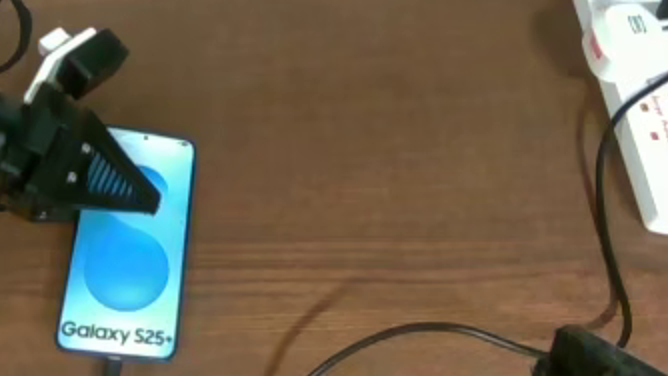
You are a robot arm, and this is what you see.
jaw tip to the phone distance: 34.3 centimetres
